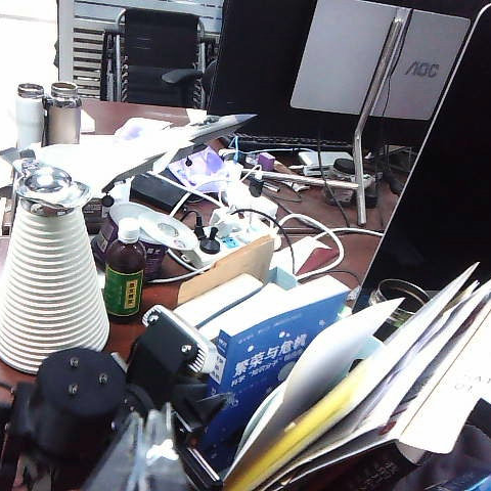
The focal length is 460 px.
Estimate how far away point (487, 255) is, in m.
0.662
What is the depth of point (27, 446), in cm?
31.0
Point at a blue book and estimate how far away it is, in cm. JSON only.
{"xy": [267, 329], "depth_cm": 45.6}
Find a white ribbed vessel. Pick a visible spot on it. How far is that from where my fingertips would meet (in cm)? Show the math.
Where the fingertips would meet: at (140, 425), depth ≈ 9.6 cm
White ribbed vessel: at (53, 312), depth ≈ 61.5 cm
Ahead = object depth - fingertip depth = 61.5 - 9.6 = 51.9 cm
Right of the fingertips ≈ -16.3 cm
Down from the fingertips ≈ 5.3 cm
Total distance = sqrt(ahead^2 + right^2 + down^2) = sqrt(51.9^2 + (-16.3)^2 + 5.3^2) = 54.7 cm
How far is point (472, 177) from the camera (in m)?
0.589
